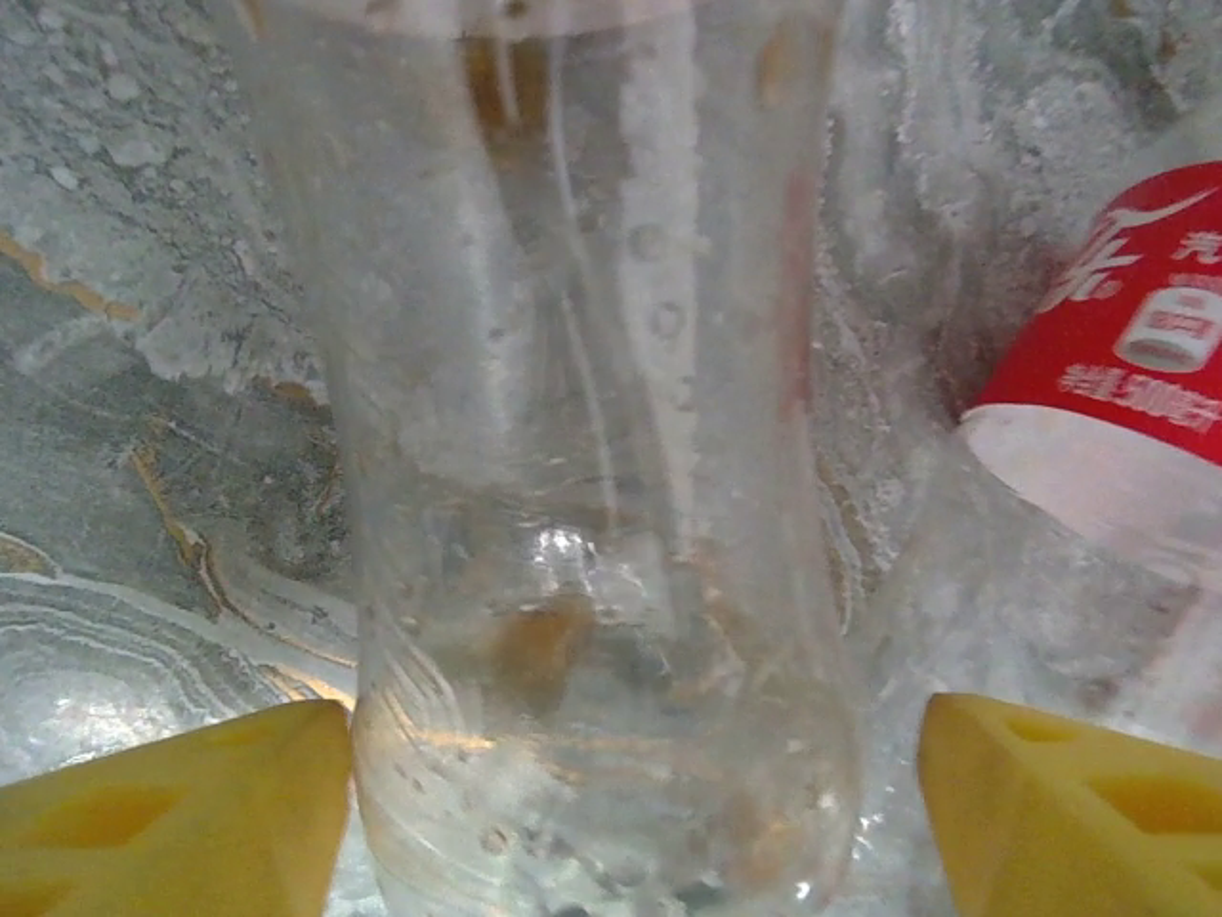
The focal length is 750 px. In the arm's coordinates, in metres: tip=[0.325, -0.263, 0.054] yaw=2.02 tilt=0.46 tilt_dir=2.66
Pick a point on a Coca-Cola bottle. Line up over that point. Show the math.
Coca-Cola bottle: pixel (1054, 583)
Going straight down, the gripper lands at: (553, 634)
Gap right in the picture ≈ 0.115 m
Gap up in the picture ≈ -0.006 m (measured in the arm's xy plane; from this camera angle, the point appears above the landing spot)
Picture right, in the arm's axes = (cos(yaw), sin(yaw)) = (cos(2.02), sin(2.02)) = (-0.434, 0.901)
Picture up, in the arm's axes = (-sin(yaw), cos(yaw)) = (-0.901, -0.434)
Move = gap right · picture right + gap up · picture up = 0.115 · (-0.434, 0.901) + (-0.006) · (-0.901, -0.434) = (-0.045, 0.106) m
New position = tip + move = (0.325, -0.263) + (-0.045, 0.106) = (0.280, -0.157) m
Distance to move = √((-0.045)² + 0.106²) = 0.115 m
Lined up already (within 0.02 m)? 0.115 ≥ 0.02, so no
